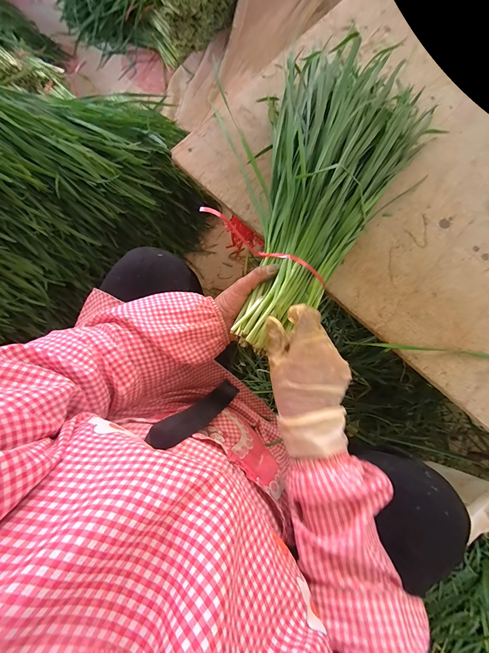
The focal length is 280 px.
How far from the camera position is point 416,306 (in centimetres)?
42.8

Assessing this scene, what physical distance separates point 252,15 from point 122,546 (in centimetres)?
140.8

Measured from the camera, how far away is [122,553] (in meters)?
0.153

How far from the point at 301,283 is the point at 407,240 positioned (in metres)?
0.234

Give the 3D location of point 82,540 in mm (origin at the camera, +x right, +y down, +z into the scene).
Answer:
(-81, 106, 138)

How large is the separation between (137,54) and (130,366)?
3.963 feet

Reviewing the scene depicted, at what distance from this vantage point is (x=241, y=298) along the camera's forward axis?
35.9cm

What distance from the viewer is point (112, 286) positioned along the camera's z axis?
1.176 ft

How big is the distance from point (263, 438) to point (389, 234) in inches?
15.10

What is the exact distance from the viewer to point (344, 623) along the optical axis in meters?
0.214

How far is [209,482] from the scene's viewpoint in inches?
7.57

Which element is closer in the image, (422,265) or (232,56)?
(422,265)

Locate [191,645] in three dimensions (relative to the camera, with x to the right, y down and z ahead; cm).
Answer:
(-2.4, 14.6, 12.7)

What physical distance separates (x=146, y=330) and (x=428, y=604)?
69.5 cm

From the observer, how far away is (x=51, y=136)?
488 millimetres

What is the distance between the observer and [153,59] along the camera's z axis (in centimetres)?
96.1

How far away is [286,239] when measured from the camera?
0.357 metres

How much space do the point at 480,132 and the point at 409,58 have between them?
0.191m

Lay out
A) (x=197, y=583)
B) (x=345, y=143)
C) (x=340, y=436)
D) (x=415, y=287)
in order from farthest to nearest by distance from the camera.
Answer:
(x=415, y=287), (x=345, y=143), (x=340, y=436), (x=197, y=583)

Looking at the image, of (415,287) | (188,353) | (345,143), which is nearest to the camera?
(188,353)

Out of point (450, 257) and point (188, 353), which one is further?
point (450, 257)

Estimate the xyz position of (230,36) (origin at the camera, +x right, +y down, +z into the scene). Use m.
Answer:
(-0.045, -0.957, 0.918)

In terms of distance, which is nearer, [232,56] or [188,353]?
[188,353]
